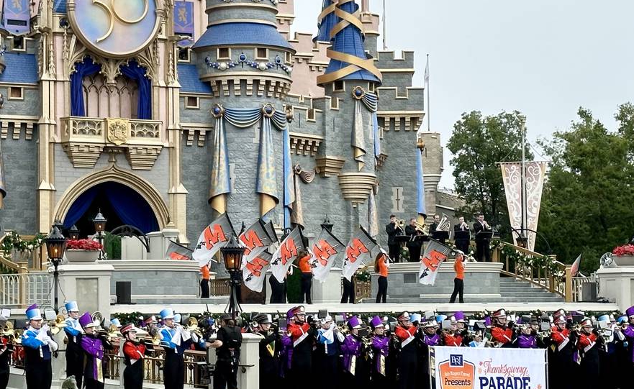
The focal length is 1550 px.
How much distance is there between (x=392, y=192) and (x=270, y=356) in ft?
126

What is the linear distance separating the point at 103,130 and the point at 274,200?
653 centimetres

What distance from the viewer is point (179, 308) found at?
38615 millimetres

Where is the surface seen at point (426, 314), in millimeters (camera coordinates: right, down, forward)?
(2081, 2286, 29559)

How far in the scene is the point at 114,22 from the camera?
5357cm

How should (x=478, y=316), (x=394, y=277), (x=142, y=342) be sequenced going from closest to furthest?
(x=142, y=342), (x=478, y=316), (x=394, y=277)

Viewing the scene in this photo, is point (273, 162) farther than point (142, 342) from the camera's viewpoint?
Yes

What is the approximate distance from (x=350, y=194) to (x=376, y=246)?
9.20 metres

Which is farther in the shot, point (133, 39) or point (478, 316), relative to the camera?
point (133, 39)

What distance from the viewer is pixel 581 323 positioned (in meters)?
30.1

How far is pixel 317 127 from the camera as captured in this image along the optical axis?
59533 millimetres

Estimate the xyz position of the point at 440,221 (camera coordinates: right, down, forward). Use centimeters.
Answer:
(430, 92, 5391)

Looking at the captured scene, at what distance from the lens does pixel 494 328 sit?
2856 cm

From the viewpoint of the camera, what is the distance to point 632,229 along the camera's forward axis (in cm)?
6936

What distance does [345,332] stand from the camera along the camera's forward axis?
28082 mm

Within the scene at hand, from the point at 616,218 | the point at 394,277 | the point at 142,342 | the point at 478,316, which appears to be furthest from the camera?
the point at 616,218

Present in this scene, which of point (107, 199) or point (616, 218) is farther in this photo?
point (616, 218)

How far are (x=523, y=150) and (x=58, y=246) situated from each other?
3304cm

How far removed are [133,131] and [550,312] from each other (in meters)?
18.6

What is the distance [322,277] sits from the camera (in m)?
43.8

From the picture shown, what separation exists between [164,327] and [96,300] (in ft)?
33.0

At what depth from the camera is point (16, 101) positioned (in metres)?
52.7

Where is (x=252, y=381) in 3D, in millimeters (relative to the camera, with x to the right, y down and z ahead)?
(-1076, 3144, 26143)
